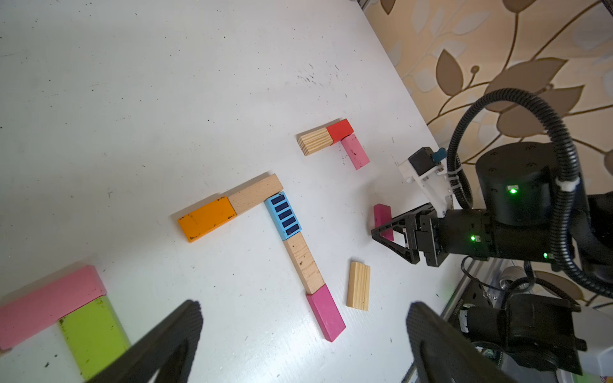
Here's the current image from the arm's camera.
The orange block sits 0.247 metres from the camera.
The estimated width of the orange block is 0.028 metres.
